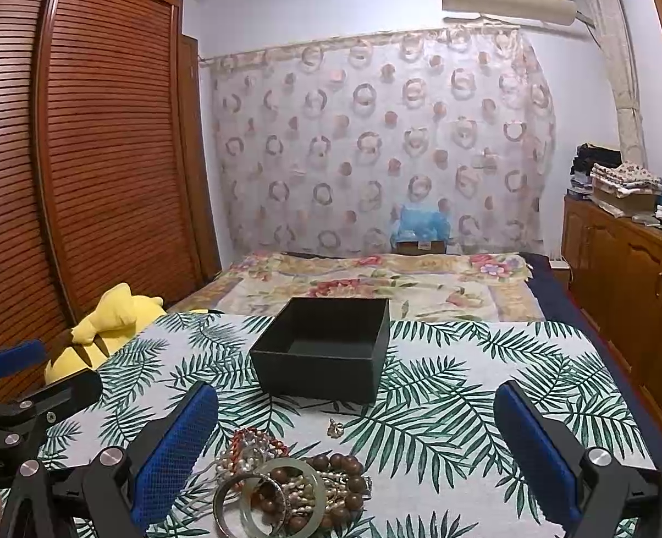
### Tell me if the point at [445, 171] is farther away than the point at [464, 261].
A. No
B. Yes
B. Yes

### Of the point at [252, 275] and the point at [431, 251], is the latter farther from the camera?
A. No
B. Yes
B. Yes

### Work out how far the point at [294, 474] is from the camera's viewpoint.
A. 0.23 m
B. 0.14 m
A. 0.23 m

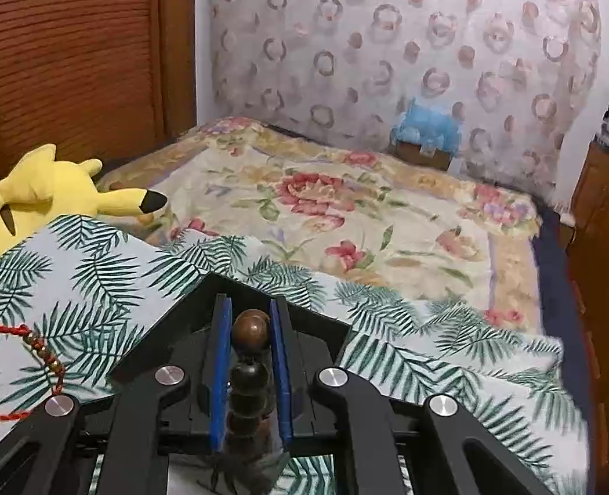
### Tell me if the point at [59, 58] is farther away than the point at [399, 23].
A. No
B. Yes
A. No

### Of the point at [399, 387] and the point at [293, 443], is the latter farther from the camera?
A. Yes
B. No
B. No

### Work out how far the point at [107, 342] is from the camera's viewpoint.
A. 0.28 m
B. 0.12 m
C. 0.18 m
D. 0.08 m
A. 0.28 m

